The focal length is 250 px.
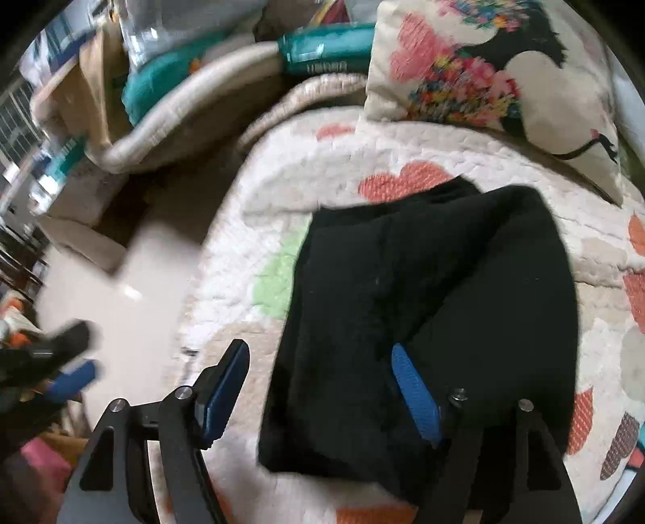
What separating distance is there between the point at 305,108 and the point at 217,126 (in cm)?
14.6

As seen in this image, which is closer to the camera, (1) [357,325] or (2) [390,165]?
(1) [357,325]

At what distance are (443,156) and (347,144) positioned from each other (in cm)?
10.2

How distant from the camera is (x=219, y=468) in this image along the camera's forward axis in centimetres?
13.4

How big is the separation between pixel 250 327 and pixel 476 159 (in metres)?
0.27

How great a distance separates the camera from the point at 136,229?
2.889ft

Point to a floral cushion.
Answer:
[503, 76]

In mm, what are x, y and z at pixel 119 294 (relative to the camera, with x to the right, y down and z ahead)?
(-787, 66, 743)

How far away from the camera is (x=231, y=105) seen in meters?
0.30

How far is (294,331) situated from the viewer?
134 millimetres

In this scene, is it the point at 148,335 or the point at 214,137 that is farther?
the point at 148,335

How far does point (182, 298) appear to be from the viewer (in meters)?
0.66

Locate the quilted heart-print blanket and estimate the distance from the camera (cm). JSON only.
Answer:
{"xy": [322, 169], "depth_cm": 22.9}

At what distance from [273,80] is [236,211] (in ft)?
0.81

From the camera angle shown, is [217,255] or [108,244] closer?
[217,255]

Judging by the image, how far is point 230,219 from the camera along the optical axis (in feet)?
0.80

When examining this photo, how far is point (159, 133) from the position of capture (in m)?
0.31

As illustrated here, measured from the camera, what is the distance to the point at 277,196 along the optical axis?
229 mm

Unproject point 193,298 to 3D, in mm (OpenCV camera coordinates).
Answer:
(-121, 21, 217)

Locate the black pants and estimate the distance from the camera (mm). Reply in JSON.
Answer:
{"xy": [435, 306], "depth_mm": 117}
